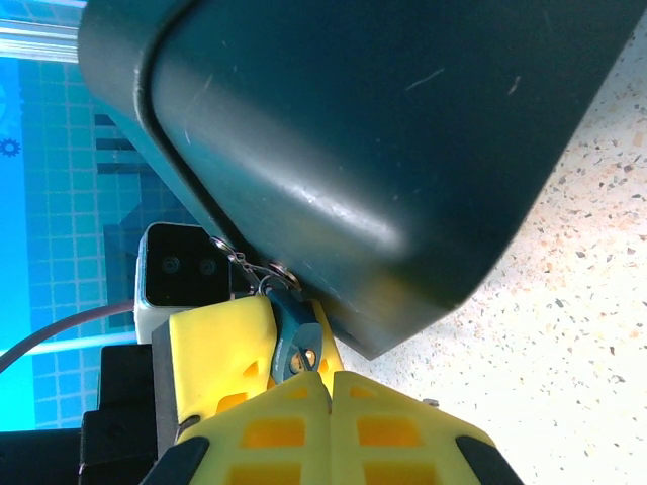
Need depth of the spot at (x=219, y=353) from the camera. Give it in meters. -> 0.114 metres
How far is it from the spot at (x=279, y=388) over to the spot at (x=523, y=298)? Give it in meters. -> 0.171 metres
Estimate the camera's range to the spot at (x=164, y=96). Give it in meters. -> 0.065 metres
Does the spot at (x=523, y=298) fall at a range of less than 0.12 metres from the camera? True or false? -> false
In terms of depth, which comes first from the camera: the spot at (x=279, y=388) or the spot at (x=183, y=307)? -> the spot at (x=279, y=388)
